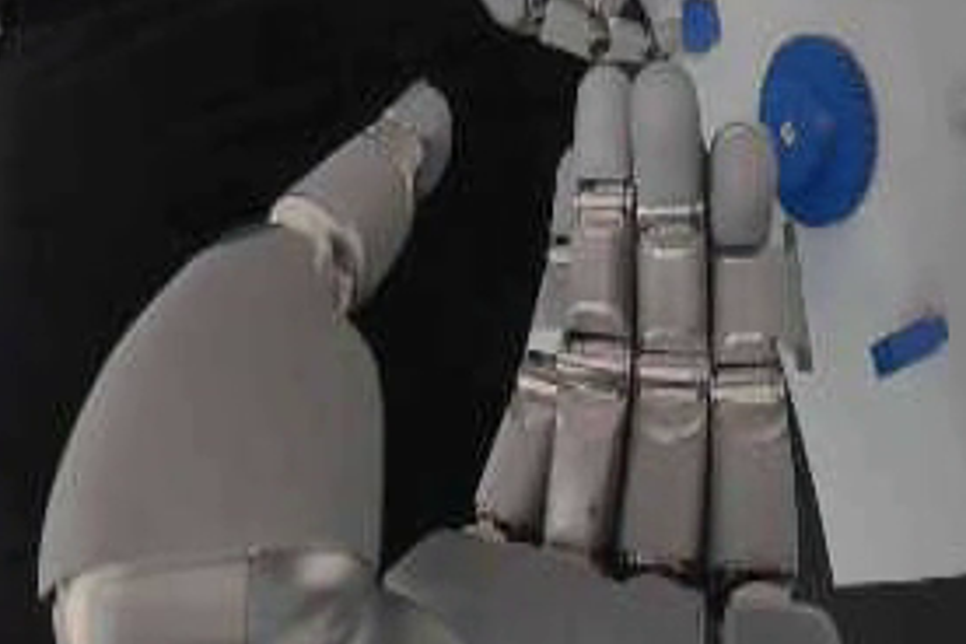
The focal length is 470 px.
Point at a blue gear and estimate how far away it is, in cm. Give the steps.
Pixel: (813, 96)
Opposite edges: (799, 36), (842, 217)
Size in pixels = sqrt((842 - 799)^2 + (217 - 36)^2) = 186 px
Physical size: about 5.7 cm
Distance = focal length * physical size / size in pixels = 470 * 5.7 / 186 = 14.4 cm
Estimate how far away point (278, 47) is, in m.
0.99
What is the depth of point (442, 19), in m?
0.98
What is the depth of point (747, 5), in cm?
18.7
